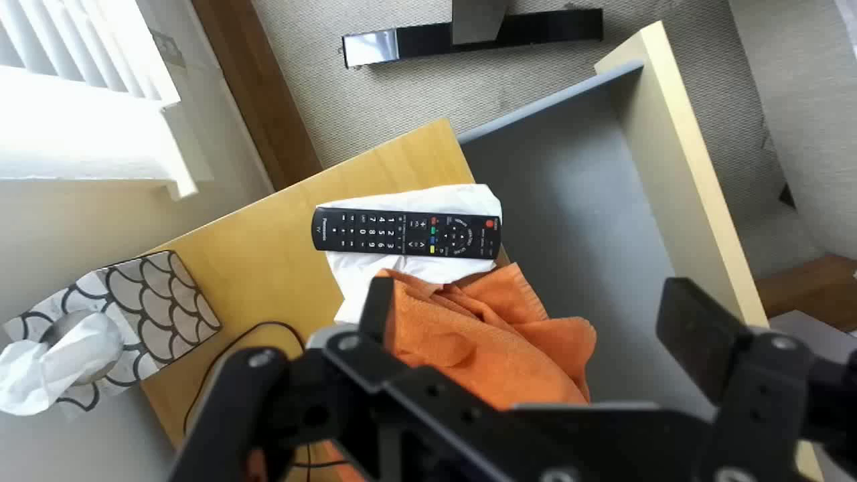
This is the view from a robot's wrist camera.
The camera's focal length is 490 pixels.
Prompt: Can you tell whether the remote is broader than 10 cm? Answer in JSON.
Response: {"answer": false}

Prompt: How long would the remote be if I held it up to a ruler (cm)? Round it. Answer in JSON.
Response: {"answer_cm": 21}

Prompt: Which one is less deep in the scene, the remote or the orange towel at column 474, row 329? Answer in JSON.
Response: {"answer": "orange towel"}

